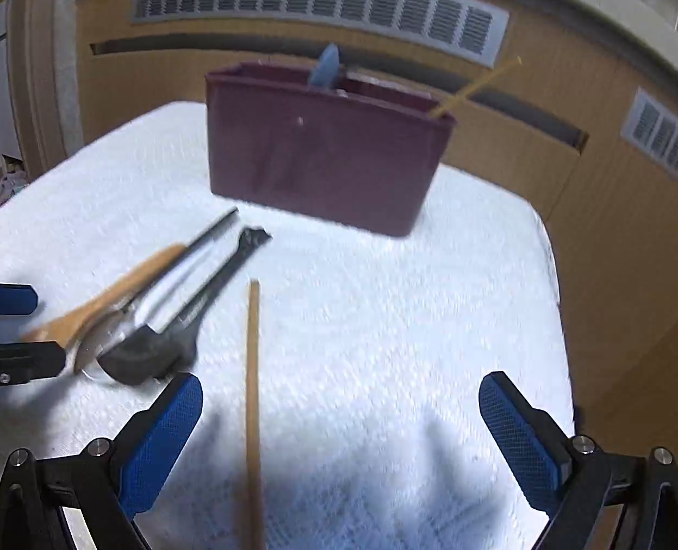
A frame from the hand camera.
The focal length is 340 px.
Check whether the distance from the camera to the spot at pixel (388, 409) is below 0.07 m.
No
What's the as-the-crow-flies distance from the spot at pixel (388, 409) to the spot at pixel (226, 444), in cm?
8.2 cm
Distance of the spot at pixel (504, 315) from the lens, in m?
0.223 m
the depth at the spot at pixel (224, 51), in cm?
39.2 cm
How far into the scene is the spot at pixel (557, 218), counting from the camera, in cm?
39.5 cm
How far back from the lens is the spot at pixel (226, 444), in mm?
132 mm
